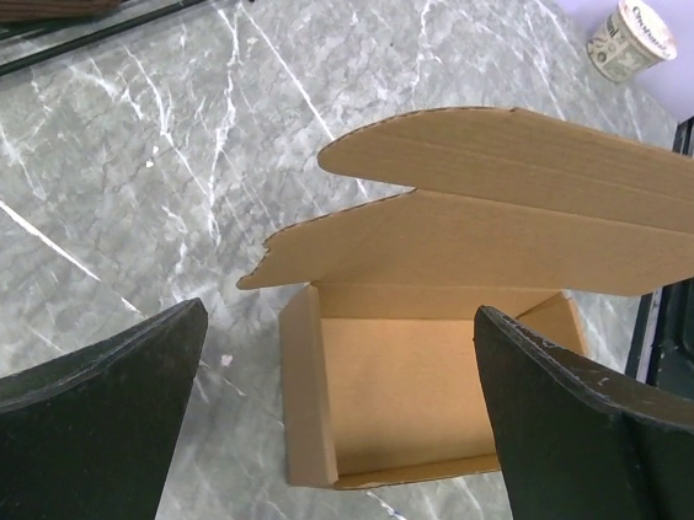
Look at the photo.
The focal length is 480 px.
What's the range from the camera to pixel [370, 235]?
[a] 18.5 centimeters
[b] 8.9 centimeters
[a]
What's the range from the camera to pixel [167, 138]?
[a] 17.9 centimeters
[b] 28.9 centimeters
[b]
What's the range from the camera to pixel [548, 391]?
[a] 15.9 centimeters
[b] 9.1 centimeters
[b]
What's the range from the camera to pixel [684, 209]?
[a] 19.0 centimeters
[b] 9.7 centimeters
[a]
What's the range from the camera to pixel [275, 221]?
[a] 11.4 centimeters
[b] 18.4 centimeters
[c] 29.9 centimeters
[c]
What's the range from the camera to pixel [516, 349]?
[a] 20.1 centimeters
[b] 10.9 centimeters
[b]
